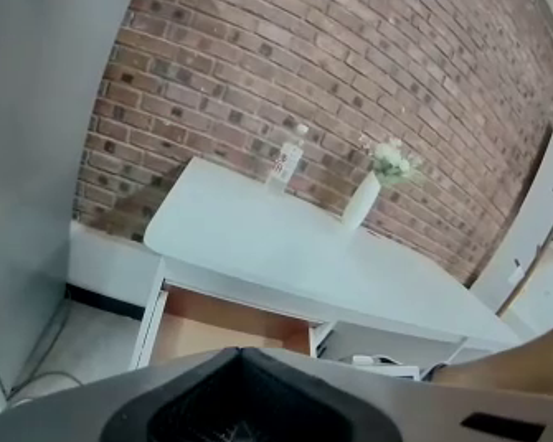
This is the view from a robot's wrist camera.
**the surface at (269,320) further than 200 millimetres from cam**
yes

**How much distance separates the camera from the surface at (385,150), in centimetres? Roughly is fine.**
77 centimetres

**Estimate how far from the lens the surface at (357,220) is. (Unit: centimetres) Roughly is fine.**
83 centimetres

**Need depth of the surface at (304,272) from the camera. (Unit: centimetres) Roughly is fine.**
36 centimetres

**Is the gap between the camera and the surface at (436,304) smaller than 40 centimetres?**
no

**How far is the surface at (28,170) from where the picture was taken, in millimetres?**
347 millimetres

